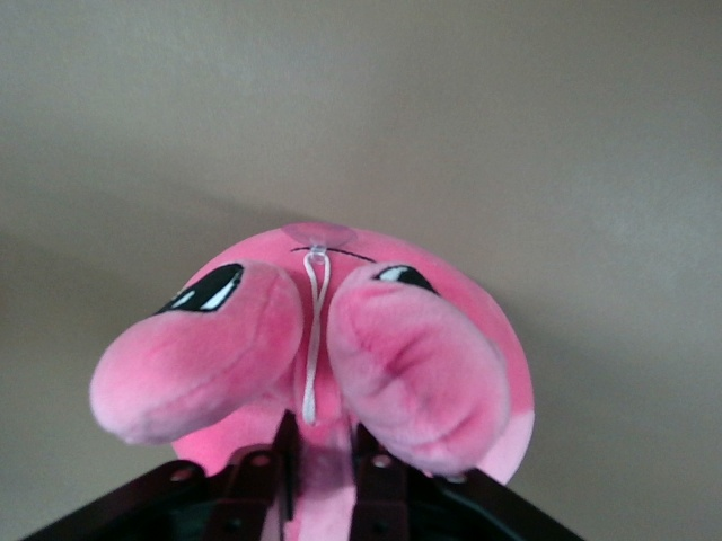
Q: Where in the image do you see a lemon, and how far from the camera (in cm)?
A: not in the image
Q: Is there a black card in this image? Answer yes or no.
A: no
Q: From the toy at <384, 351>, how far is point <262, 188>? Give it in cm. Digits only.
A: 18.0
